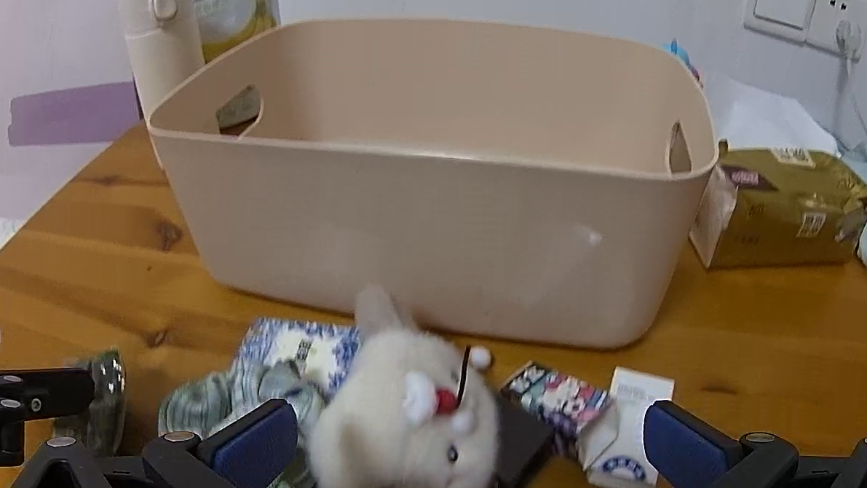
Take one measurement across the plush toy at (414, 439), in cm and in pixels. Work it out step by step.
Real size ≈ 6.7 cm
Opposite edges: (325, 407), (496, 469)
Apparent size = √((496 − 325)² + (469 − 407)²) = 182 px
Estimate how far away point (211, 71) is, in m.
0.304
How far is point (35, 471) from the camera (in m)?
0.064
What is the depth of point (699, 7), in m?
0.548
